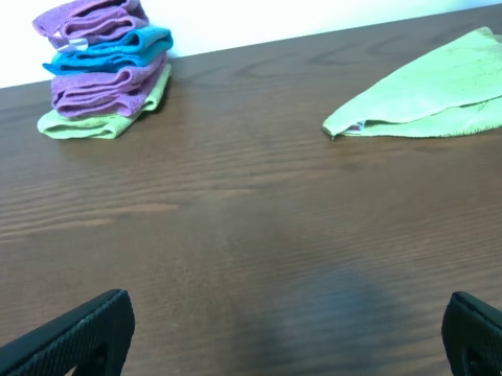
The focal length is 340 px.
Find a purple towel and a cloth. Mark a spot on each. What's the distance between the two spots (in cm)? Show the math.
Purple towel: at (90, 93), depth ≈ 39.8 cm
Cloth: at (481, 83), depth ≈ 39.7 cm
Difference across the image ≈ 46.2 cm
Depth difference = 39.8 − 39.7 = 0.1 cm
Straight-line distance = √(difference across the image² + depth difference²) = √(46.2² + 0.1²) = 46.2 cm
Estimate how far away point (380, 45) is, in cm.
53.4
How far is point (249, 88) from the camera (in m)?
0.472
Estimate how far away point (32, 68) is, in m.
0.542
